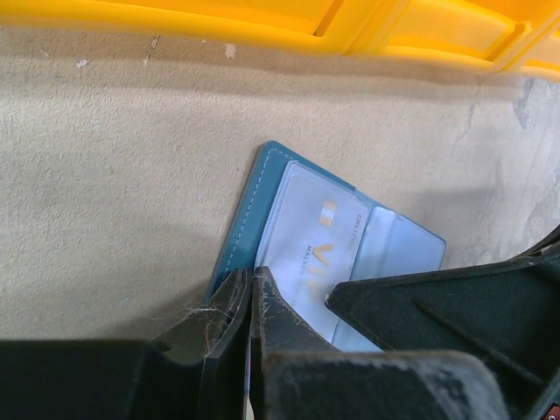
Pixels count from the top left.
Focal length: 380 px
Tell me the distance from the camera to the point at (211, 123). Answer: It's 14.0 cm away.
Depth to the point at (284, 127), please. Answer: 16.1 cm or so.
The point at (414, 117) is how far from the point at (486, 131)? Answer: Roughly 9.1 cm.
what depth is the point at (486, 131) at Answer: Approximately 27.3 cm.
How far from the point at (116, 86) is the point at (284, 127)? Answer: Roughly 6.9 cm in a straight line.
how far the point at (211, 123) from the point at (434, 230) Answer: Close to 16.9 cm.
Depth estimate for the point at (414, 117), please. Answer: 21.7 cm from the camera.
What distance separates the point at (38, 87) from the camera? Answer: I'd say 10.5 cm.
